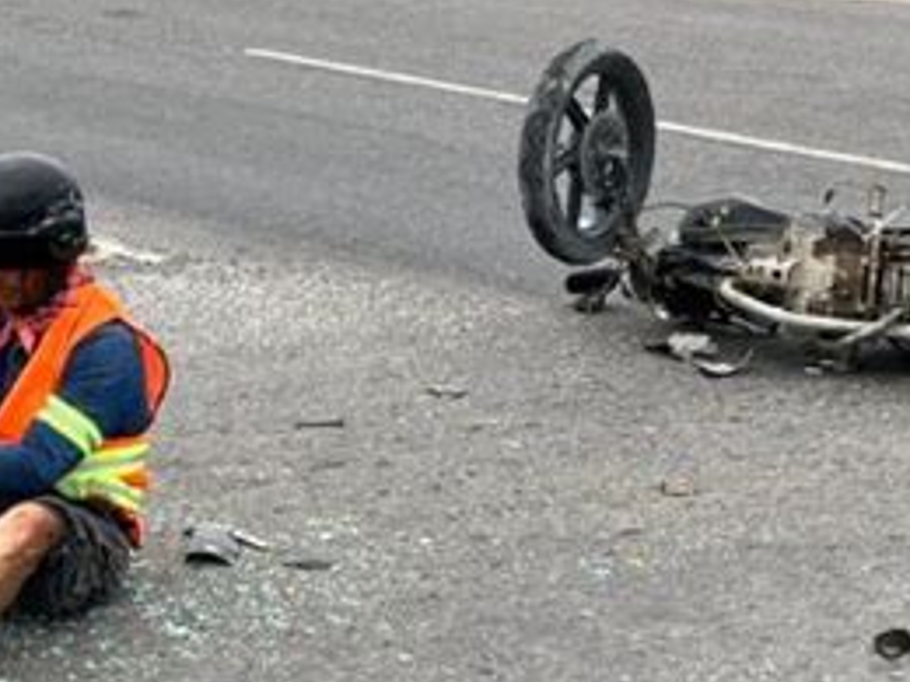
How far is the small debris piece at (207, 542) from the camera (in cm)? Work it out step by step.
Endpoints: (181, 548), (240, 548)
Physical size ≈ 11.6 cm
Size in pixels = 240 − 181 = 59 px
Focal length ≈ 2640 px
Depth = focal length × physical size / size in pixels = 2640 × 11.6 / 59 = 519.1 cm
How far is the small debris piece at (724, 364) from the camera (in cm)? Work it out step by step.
Endpoints: (692, 363), (747, 367)
Physical size ≈ 14.0 cm
Size in pixels = √((747 − 692)² + (367 − 363)²) = 55 px
Depth = focal length × physical size / size in pixels = 2640 × 14.0 / 55 = 672.0 cm
